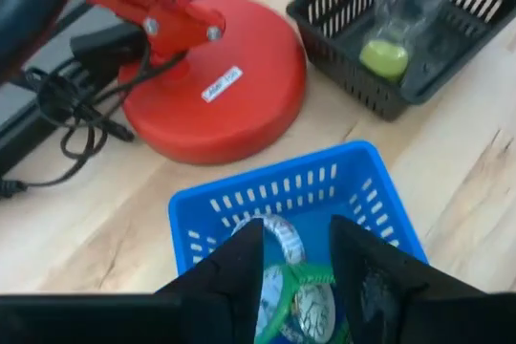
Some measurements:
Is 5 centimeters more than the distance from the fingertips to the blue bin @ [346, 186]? no
